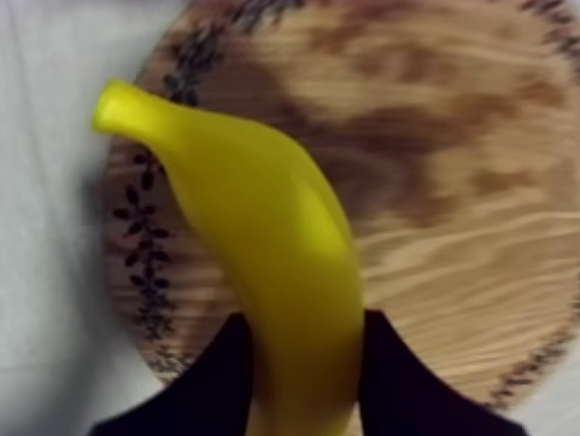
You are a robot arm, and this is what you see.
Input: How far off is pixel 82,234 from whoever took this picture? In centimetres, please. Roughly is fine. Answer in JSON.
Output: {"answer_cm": 21}
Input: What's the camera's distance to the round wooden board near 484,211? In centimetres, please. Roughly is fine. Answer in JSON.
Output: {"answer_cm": 24}
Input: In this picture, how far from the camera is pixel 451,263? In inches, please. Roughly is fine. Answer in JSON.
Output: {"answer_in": 10}
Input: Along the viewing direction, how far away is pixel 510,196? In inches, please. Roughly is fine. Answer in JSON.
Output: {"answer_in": 9}
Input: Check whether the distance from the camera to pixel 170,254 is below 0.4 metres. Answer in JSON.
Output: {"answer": true}
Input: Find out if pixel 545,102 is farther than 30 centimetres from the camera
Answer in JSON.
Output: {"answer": false}
